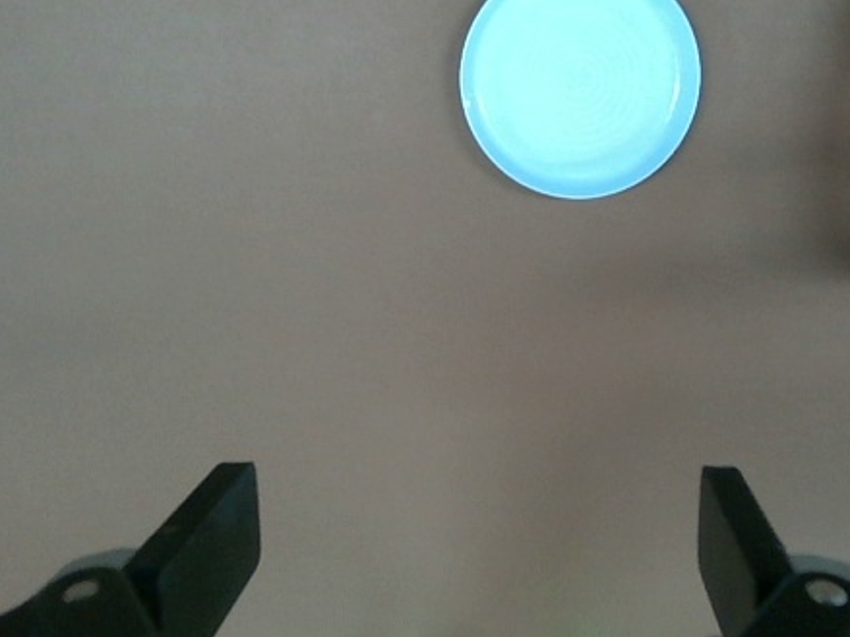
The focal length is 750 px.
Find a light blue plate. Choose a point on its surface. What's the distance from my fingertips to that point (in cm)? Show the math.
Where the fingertips would meet: pixel (478, 508), depth ≈ 16.4 cm
Light blue plate: pixel (581, 53), depth ≈ 58.8 cm
Forward = object depth - fingertip depth = 58.8 - 16.4 = 42.4 cm
Right of the fingertips ≈ 5.5 cm
Down from the fingertips ≈ -19.7 cm
Total distance = √(forward² + right² + down²) = √(42.4² + 5.5² + (-19.7)²) = 47.1 cm
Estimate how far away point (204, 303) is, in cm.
62.4
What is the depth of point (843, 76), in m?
0.60
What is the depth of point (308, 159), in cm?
60.4
